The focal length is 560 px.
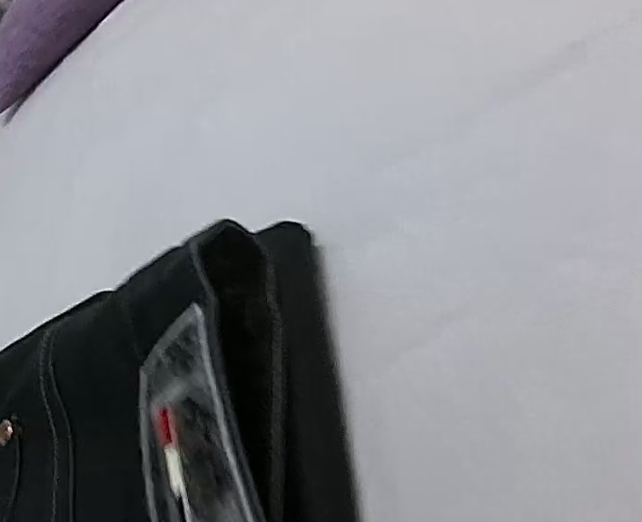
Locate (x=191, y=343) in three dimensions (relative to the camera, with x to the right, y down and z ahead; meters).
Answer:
(-0.034, 0.021, 0.144)

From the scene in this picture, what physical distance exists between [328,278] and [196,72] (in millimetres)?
264

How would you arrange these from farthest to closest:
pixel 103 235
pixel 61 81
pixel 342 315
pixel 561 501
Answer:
pixel 61 81 → pixel 103 235 → pixel 342 315 → pixel 561 501

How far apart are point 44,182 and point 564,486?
1.572 ft

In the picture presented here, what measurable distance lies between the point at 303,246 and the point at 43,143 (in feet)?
1.529

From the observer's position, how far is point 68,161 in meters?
0.457

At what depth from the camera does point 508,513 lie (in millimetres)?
125

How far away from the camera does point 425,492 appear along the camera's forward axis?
0.455ft

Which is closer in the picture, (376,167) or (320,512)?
(320,512)

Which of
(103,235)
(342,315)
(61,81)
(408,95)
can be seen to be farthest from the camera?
(61,81)

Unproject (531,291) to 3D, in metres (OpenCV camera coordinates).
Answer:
(0.063, 0.006, 0.160)

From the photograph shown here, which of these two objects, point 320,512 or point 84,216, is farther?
point 84,216

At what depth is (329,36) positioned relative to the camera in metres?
0.321

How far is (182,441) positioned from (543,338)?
0.336ft

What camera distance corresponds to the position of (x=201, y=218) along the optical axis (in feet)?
0.912

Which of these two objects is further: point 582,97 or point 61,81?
point 61,81

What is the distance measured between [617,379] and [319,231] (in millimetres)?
127

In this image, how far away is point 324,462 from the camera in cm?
14.0

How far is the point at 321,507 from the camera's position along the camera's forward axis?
5.02 inches

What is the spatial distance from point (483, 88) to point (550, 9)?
67 mm

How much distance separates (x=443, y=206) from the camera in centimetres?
19.7

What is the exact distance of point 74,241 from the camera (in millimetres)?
352

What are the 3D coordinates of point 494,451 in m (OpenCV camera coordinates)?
(0.047, 0.047, 0.137)
